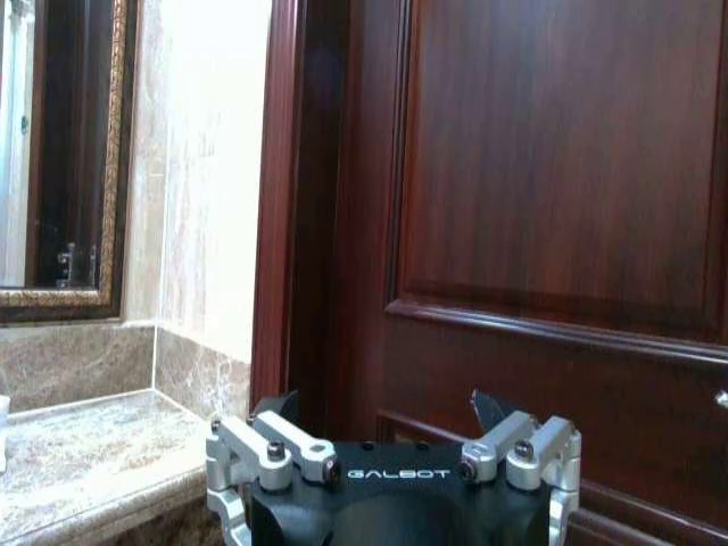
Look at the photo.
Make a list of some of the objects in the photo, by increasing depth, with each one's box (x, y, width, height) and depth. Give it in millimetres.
1. brown wooden door: [326, 0, 402, 544]; 481 mm
2. ornate framed mirror: [0, 0, 138, 323]; 1508 mm

